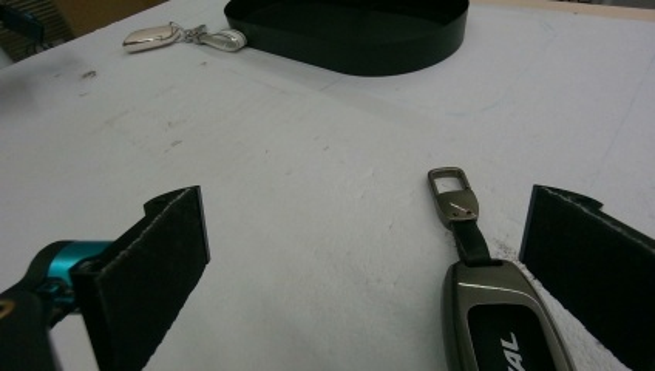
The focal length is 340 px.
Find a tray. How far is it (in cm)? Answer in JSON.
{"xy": [450, 34], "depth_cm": 28.4}
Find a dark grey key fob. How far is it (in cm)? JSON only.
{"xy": [499, 317], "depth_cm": 12.8}
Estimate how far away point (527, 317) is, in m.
0.126
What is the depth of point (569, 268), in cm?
7.7
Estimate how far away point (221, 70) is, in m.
0.353
